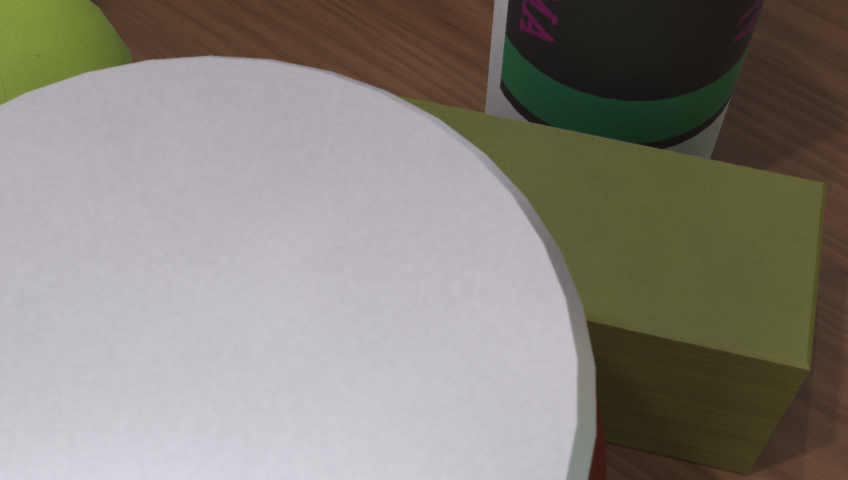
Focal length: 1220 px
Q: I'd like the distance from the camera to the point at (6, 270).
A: About 12.1 centimeters.
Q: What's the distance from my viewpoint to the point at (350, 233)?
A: About 12.4 centimeters.
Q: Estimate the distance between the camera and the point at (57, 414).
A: About 11.2 centimeters.
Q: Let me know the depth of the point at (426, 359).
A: About 11.6 centimeters.
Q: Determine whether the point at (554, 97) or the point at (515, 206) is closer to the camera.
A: The point at (515, 206).
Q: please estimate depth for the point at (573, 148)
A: About 22.8 centimeters.
